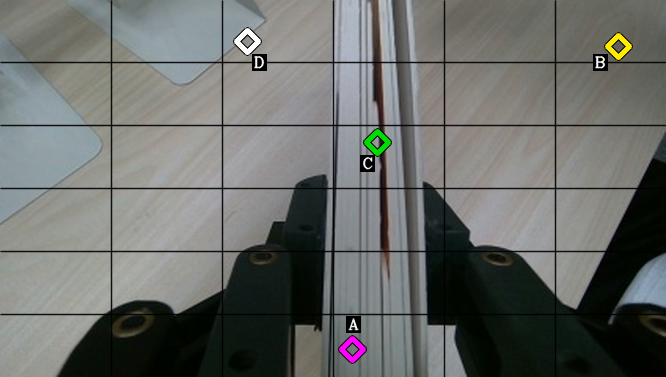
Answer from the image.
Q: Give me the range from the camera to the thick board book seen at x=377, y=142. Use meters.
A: Roughly 0.084 m
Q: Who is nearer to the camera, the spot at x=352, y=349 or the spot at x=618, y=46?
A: The spot at x=352, y=349
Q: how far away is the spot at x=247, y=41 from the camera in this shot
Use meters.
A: Roughly 0.252 m
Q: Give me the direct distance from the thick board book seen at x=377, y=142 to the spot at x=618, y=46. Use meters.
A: Roughly 0.293 m
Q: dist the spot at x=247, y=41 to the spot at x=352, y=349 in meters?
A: Roughly 0.243 m
